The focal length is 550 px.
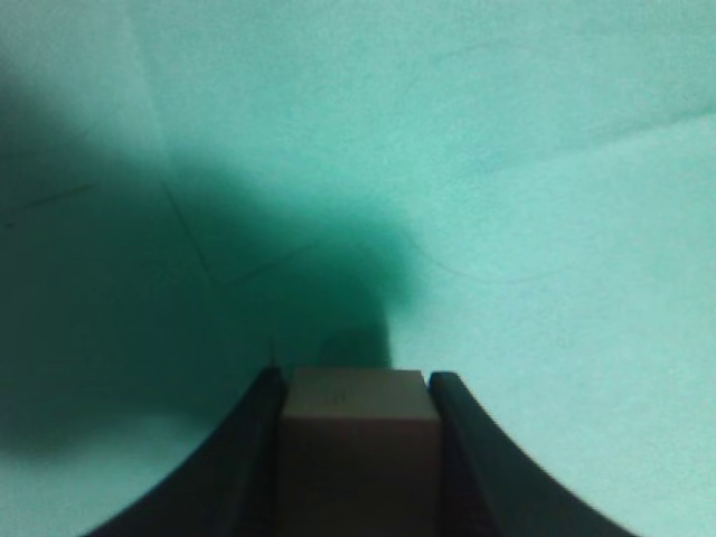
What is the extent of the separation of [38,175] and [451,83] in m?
0.097

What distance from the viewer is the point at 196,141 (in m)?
0.127

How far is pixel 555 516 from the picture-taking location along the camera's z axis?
69 mm

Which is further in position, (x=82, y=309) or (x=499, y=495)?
(x=82, y=309)

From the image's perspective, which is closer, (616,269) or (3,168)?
(3,168)

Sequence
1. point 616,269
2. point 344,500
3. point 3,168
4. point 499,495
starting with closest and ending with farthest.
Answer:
point 499,495 < point 344,500 < point 3,168 < point 616,269

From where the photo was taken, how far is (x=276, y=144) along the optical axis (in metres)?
0.130

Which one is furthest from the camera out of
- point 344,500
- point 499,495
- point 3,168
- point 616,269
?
point 616,269

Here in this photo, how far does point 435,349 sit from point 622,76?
8.3 centimetres

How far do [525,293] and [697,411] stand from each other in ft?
0.207

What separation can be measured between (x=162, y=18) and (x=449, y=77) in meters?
0.067

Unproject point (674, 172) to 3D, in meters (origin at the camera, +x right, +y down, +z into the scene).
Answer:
(0.081, -0.020, 0.143)

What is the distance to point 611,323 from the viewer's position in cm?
14.6

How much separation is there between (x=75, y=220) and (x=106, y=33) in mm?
42

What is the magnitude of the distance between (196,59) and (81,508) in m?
0.110

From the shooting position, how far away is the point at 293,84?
12.9cm

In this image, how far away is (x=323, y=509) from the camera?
9.8cm

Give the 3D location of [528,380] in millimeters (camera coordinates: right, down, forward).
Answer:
(44, 35, 144)

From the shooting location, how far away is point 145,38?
4.86 inches

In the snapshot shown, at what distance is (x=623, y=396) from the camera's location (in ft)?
0.491

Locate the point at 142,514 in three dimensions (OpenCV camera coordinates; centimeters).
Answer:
(-2.7, 3.3, 6.8)

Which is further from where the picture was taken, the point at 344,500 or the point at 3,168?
the point at 3,168

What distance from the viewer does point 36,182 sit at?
0.124m
